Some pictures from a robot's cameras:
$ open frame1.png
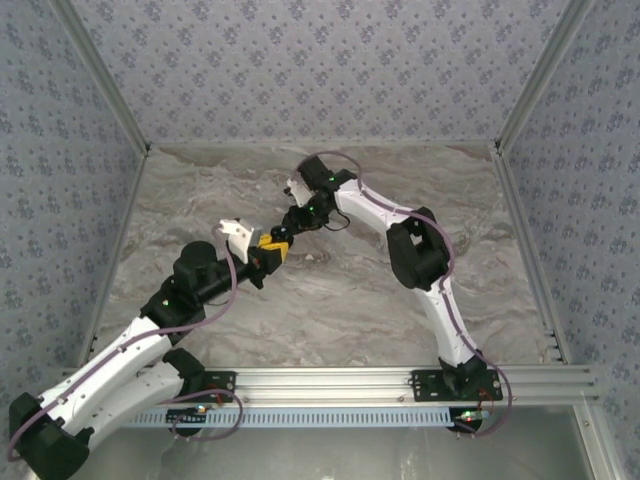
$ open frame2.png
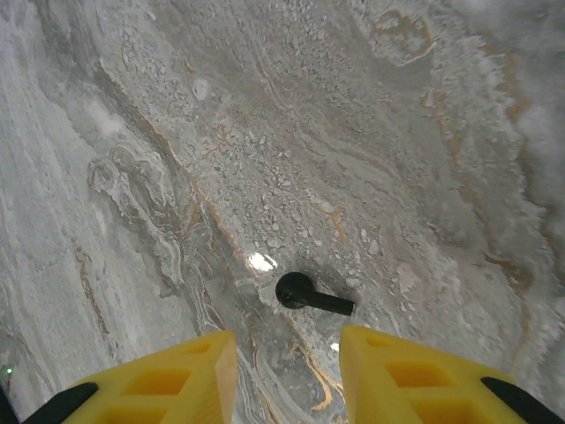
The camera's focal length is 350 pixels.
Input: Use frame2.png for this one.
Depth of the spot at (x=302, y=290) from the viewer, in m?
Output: 0.137
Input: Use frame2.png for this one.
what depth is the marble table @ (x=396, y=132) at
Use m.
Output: 0.121
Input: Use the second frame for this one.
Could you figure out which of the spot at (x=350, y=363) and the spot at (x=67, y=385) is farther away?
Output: spot at (x=67, y=385)
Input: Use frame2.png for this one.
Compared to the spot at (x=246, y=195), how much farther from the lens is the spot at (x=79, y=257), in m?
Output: 0.080
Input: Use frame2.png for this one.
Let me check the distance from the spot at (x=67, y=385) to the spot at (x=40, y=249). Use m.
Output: 0.109
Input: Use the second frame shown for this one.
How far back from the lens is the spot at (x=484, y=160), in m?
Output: 0.108
